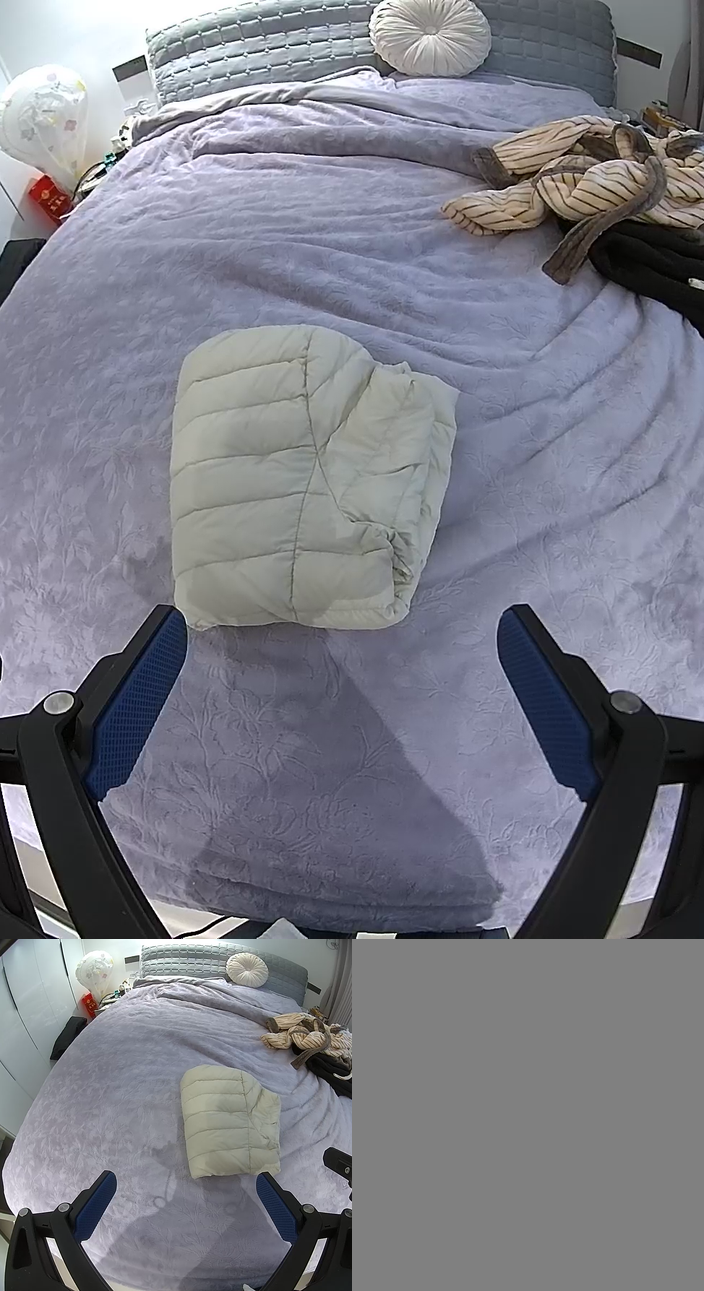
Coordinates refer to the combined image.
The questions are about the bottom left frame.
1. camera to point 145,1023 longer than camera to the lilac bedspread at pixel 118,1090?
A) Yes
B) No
A
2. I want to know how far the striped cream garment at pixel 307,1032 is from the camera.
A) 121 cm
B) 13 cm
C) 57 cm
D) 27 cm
C
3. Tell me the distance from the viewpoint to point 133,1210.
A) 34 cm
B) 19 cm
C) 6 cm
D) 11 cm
A
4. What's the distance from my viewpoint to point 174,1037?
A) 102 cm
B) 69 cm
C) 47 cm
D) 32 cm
B
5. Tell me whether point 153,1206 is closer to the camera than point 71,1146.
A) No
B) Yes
B
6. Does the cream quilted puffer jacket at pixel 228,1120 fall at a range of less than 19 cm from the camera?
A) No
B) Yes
A
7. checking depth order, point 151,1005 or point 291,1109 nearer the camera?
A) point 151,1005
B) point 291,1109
B
